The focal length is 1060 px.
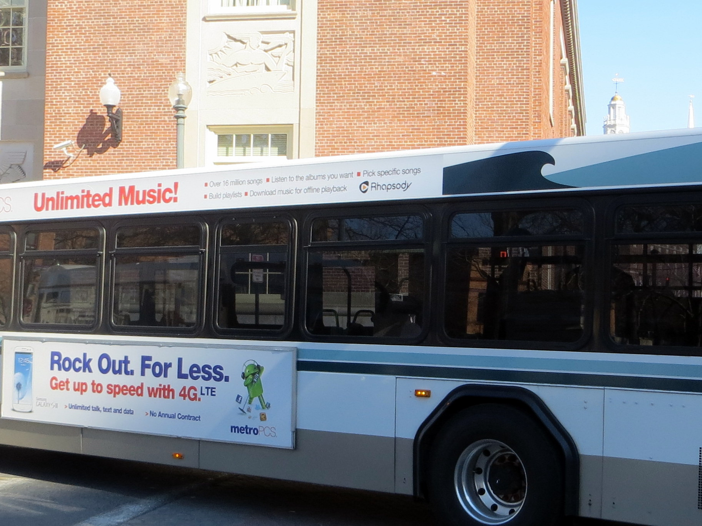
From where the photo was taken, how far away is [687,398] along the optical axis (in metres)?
6.33

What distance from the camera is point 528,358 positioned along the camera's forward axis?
6.94 metres

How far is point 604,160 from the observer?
681cm

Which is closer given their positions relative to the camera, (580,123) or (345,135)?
(345,135)

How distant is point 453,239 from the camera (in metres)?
7.36

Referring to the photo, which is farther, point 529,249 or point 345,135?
point 345,135

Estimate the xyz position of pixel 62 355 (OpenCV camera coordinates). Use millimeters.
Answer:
(-2588, 834, 9661)

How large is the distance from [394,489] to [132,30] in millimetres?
14942

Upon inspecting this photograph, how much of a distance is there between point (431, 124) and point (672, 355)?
1282cm

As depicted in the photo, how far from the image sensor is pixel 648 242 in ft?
21.5

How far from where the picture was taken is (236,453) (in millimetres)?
8479

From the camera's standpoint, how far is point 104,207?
30.8 feet

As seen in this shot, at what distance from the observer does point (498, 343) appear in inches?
279

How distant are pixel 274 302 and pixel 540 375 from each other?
2.36 metres

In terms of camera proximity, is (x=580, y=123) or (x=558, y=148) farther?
(x=580, y=123)

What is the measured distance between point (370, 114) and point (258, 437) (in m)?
11.7

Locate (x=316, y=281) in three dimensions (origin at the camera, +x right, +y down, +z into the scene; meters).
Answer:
(-0.26, 0.14, 8.06)

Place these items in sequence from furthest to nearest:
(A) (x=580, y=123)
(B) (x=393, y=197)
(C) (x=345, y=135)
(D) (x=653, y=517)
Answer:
(A) (x=580, y=123) > (C) (x=345, y=135) > (B) (x=393, y=197) > (D) (x=653, y=517)

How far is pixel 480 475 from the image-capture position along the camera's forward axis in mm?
7212

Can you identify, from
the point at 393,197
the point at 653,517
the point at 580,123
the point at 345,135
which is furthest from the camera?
the point at 580,123

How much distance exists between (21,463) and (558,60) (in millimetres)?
24214

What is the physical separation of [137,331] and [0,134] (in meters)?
14.8

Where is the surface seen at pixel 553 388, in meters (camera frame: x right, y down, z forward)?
(1.33, 0.82, 6.83)
